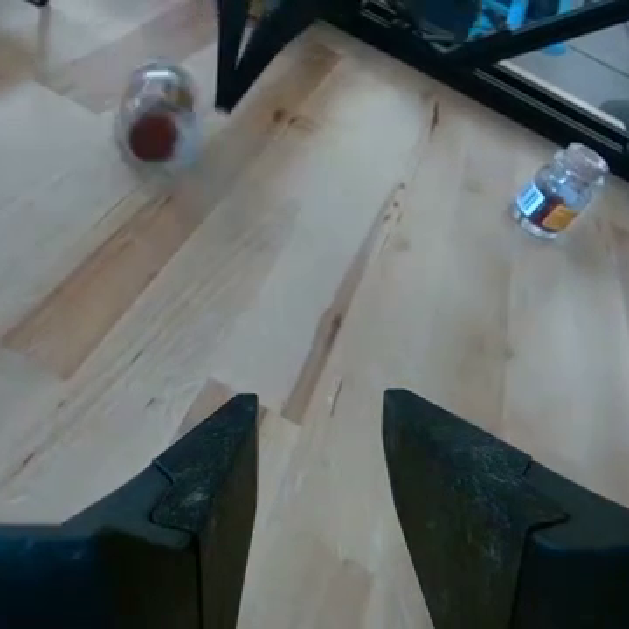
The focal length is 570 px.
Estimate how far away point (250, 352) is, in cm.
24.9
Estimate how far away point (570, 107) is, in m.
0.576
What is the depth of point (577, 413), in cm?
29.8
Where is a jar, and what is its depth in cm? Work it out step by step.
Position in the image: (556, 198)
Edge pixels: (540, 170), (581, 211)
Size in the image = sqrt((581 - 540)^2 + (211 - 170)^2) = 58 px
Real size: about 4.1 cm
Distance = focal length * real size / size in the image = 570 * 4.1 / 58 = 40.3 cm
